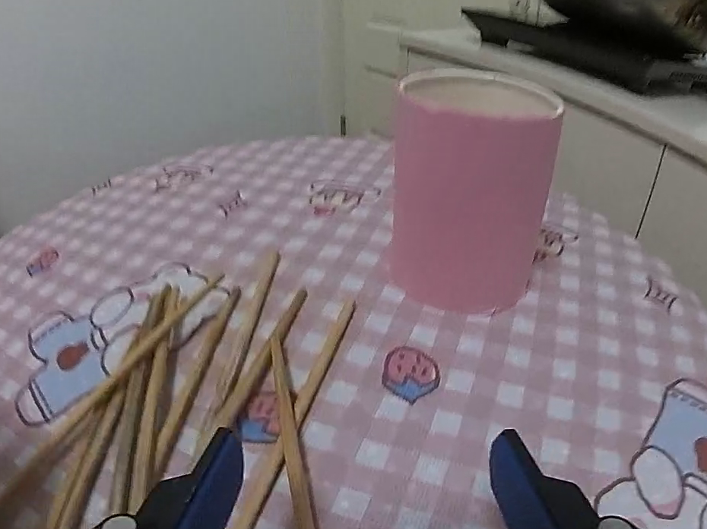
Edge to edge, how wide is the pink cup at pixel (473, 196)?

7.4cm

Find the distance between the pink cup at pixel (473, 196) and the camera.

19.5cm

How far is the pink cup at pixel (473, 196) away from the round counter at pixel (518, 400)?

9.1cm

